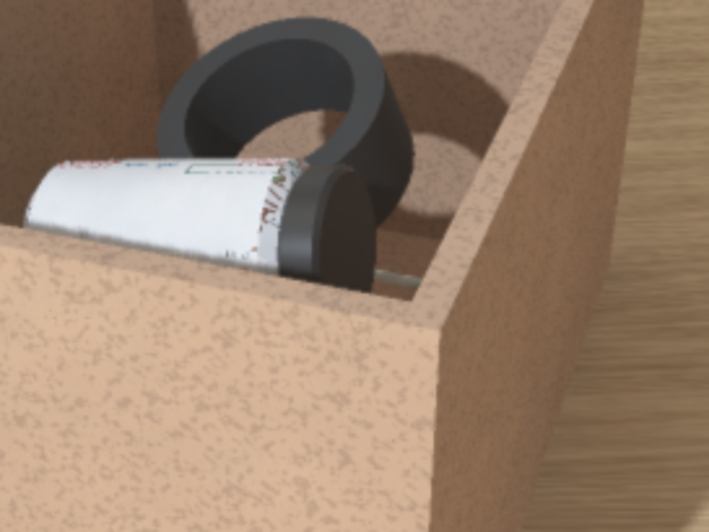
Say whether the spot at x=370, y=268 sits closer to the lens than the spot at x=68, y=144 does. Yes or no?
yes

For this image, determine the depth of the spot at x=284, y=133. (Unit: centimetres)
79.7

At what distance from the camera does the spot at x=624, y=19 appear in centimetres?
64.2

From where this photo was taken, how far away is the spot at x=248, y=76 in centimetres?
65.0

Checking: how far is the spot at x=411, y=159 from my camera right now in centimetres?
63.3

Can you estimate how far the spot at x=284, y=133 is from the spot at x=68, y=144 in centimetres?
13.6

